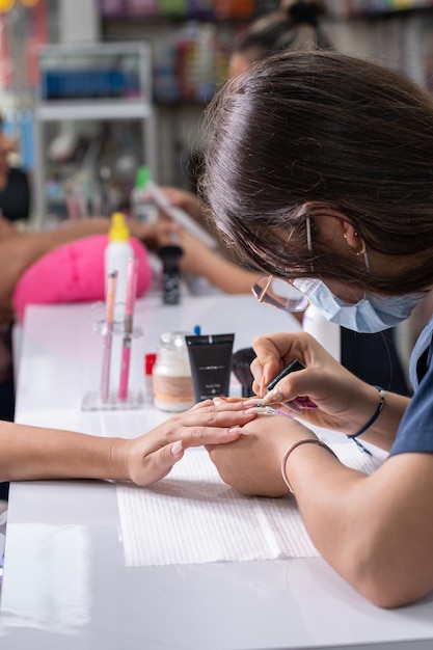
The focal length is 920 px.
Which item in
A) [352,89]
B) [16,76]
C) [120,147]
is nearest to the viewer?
[352,89]

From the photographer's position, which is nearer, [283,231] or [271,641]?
[271,641]

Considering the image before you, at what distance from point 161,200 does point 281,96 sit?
1.99m

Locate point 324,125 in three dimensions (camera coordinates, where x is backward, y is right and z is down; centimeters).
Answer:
(-92, 11, -20)

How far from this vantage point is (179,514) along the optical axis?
1.06 meters

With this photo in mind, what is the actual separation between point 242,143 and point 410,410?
33cm

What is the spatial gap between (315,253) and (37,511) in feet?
1.44

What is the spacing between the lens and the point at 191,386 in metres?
1.42

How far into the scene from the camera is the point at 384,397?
126 centimetres

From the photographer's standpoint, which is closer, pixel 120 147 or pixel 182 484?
pixel 182 484

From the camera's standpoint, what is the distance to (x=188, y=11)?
4.98 metres

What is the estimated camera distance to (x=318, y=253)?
3.18 ft

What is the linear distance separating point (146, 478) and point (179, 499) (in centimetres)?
5

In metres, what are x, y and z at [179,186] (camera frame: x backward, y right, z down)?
(-5.28, -0.21, -0.80)

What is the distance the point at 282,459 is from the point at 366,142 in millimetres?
348

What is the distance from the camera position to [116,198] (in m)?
3.42

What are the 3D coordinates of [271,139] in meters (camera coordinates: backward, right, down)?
(-0.94, 0.06, -0.19)

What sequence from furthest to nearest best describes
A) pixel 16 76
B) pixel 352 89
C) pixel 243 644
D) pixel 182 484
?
pixel 16 76
pixel 182 484
pixel 352 89
pixel 243 644

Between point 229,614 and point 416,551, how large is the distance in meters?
0.18

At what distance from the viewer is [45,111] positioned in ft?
13.8

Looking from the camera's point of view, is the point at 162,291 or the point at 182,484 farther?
the point at 162,291

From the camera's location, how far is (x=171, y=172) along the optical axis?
532 centimetres

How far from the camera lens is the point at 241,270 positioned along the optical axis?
8.09 feet
